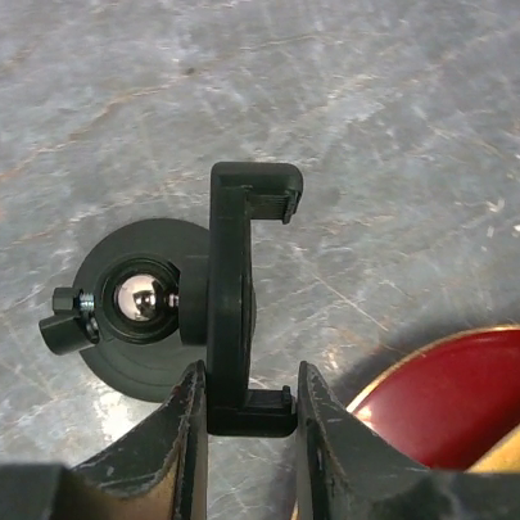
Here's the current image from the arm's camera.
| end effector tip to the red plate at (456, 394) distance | 9.1 inches. |
